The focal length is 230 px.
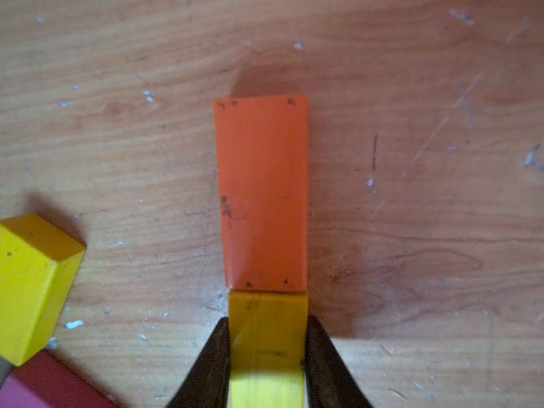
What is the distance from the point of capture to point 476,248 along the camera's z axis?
0.280 feet

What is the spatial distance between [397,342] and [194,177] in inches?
4.14

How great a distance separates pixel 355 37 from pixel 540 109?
64mm

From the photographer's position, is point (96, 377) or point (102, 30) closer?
point (102, 30)

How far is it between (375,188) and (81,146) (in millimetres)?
120

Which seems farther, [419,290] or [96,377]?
[96,377]

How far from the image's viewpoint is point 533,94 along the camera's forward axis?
0.242 ft

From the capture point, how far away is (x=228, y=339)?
8.5 centimetres

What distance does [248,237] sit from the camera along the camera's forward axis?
0.076 m

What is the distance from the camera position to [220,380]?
0.076 metres

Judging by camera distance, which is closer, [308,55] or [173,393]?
[308,55]

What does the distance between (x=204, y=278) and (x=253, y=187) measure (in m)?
0.051

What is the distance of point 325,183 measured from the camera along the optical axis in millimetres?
87

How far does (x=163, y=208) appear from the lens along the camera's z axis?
96mm

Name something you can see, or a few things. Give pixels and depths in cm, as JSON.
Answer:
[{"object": "yellow block", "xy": [268, 353], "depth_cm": 8.3}, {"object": "tabletop", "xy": [444, 176], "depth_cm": 8.2}, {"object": "orange block", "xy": [262, 190], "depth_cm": 7.3}]

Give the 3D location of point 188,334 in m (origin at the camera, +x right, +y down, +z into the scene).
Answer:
(-0.040, 0.057, 0.108)

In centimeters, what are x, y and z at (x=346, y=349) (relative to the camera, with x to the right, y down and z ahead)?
(3.2, 5.8, 10.0)

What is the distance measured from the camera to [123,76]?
8.7 centimetres
